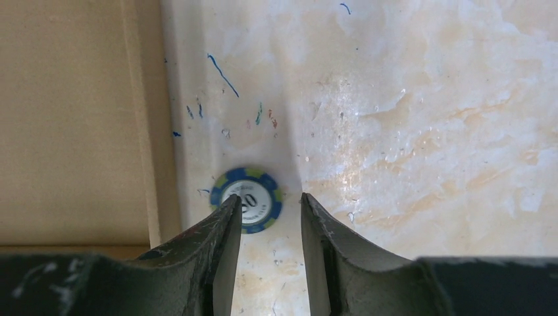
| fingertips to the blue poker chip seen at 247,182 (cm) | 1.7 |
